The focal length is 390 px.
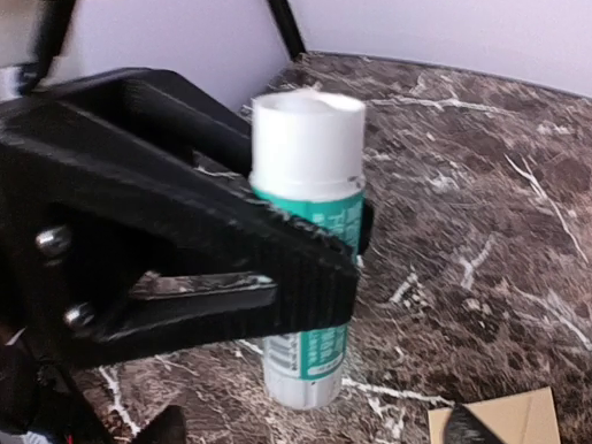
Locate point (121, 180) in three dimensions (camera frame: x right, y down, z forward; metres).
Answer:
(-0.031, -0.007, 0.065)

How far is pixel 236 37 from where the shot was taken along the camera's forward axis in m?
0.689

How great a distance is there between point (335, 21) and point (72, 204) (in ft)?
2.407

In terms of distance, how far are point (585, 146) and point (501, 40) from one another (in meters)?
0.216

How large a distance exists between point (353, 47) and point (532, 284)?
1.846 ft

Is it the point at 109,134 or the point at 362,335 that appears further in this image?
the point at 362,335

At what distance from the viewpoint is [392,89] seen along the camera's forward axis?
0.588 m

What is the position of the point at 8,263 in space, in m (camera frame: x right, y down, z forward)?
(-0.067, 0.009, 0.075)

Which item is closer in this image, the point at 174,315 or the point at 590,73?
the point at 174,315

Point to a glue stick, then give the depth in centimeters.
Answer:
(308, 155), 7.0 centimeters

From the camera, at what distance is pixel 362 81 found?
0.626m

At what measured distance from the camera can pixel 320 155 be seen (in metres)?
0.070

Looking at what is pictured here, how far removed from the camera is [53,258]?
0.074 meters

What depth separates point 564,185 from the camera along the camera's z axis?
1.249 feet

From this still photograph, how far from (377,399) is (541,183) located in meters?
0.302

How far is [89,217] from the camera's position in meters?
0.080

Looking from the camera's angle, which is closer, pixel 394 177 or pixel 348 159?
pixel 348 159

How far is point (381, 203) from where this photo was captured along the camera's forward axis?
45.4 centimetres
